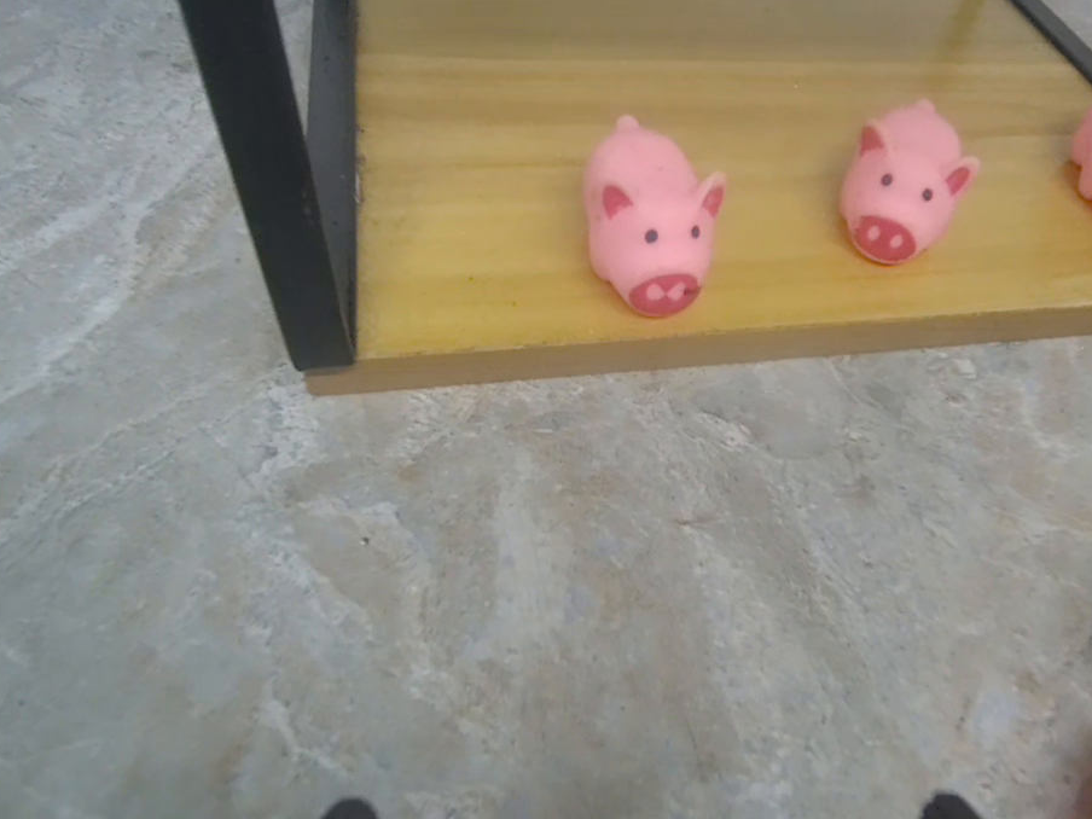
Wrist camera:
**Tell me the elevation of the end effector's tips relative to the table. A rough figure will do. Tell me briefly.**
The tips are 52 mm up.

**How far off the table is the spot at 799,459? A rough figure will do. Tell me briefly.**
Its height is 0 mm.

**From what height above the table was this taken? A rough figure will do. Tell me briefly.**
The camera is at 155 mm.

